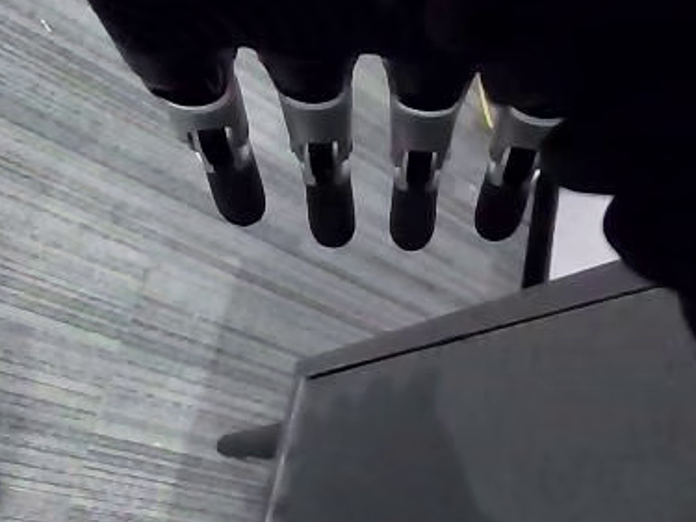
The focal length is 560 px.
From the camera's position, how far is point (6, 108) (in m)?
0.607

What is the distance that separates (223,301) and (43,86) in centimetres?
26.8

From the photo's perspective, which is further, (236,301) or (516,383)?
(236,301)

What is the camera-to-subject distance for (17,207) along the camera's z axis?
59.0cm

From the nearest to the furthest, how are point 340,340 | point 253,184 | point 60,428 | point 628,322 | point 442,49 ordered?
point 442,49
point 253,184
point 628,322
point 60,428
point 340,340

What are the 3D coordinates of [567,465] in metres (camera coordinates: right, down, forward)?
(0.086, 0.080, 0.205)

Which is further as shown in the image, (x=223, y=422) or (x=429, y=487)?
(x=223, y=422)

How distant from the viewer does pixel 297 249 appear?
2.310 ft

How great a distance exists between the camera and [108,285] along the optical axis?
23.92 inches

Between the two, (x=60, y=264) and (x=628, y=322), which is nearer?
(x=628, y=322)

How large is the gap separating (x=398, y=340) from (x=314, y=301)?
0.349m

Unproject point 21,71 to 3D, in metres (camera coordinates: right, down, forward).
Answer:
(-0.311, -0.180, 0.622)

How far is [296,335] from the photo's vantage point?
68.1 cm

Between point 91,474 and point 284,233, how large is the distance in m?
0.322

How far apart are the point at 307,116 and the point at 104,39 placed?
1.967 ft

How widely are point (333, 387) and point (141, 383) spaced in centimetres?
27.0

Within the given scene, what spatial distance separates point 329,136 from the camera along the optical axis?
0.512 feet

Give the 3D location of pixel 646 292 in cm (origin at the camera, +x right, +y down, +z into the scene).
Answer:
(11.5, 1.1, 20.1)

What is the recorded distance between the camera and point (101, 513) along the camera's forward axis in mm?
557

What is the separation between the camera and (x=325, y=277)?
0.715 meters

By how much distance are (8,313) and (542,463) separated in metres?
0.522

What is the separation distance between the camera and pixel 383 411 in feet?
1.126

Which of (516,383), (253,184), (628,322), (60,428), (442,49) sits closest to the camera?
(442,49)
